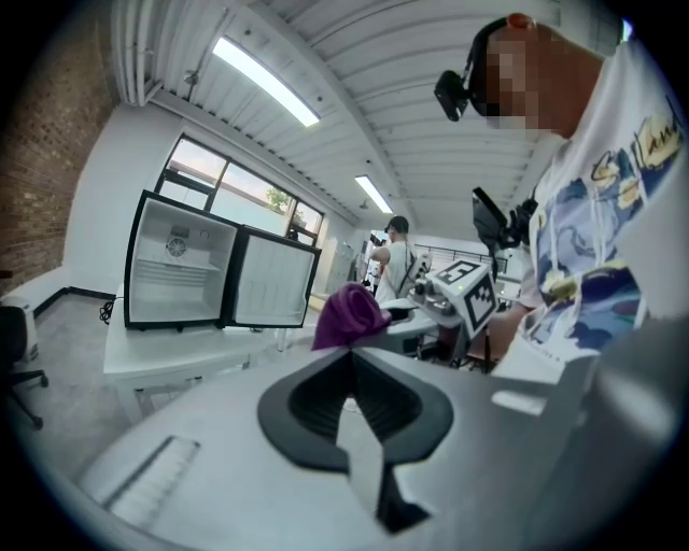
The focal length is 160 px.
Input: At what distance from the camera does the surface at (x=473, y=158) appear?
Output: The depth is 1.48 m.
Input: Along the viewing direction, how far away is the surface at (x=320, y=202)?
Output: Close to 3.94 m.
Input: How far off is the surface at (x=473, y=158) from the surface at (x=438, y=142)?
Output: Just about 0.51 m.
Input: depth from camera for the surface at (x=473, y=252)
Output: It's about 3.42 m away.
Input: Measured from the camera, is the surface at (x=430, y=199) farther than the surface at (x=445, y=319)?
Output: Yes
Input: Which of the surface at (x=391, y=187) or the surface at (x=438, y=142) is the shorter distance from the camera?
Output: The surface at (x=438, y=142) is nearer.
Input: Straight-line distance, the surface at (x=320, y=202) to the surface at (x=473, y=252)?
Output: I'd say 4.07 m.
